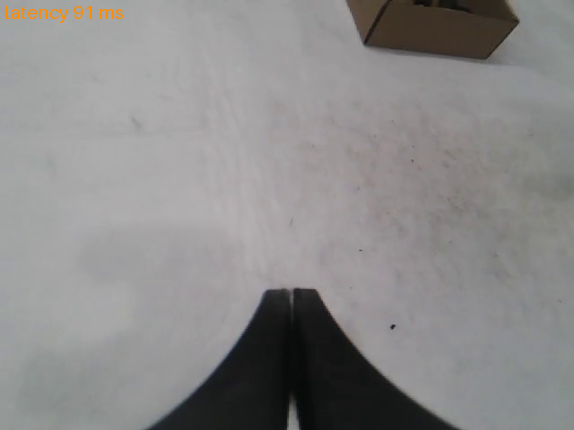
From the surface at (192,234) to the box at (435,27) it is 12.1 inches.
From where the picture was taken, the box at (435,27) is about 16.6 inches away.
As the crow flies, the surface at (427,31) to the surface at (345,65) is 3.6 inches.
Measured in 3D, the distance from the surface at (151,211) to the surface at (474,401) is 8.9 inches.
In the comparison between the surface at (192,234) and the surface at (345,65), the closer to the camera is the surface at (192,234).
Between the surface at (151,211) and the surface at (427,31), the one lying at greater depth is the surface at (427,31).
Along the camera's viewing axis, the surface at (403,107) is 15.7 inches out.
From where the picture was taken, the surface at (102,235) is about 9.9 inches away.
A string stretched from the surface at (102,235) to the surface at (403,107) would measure 10.8 inches.
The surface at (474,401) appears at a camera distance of 10.6 inches.
